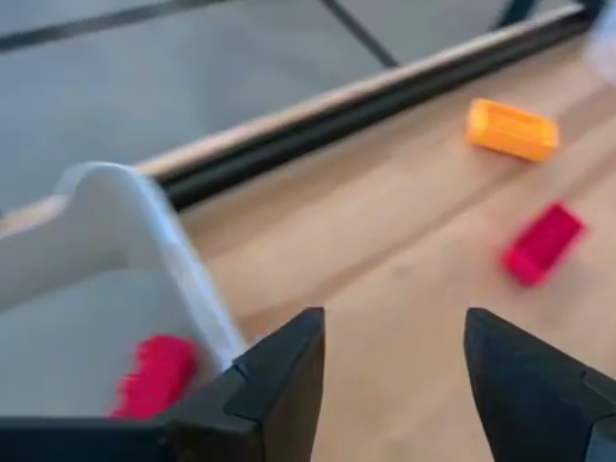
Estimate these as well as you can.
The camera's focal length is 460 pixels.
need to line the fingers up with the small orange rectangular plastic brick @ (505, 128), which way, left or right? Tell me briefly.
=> Pretty sure it's right.
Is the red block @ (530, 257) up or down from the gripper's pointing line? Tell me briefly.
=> Move down.
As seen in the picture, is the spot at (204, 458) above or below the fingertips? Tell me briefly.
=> The spot at (204, 458) appears below the fingertips in the picture.
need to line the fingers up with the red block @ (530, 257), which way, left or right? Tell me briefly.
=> Pretty sure it's right.
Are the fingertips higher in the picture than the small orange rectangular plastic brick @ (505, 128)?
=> No.
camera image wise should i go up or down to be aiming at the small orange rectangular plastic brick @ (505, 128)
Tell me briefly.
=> Up in the wrist-cam view.
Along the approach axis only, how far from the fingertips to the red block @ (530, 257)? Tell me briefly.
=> Still 18.6 cm.
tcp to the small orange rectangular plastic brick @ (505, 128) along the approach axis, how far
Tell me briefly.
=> Around 27.5 cm forward.
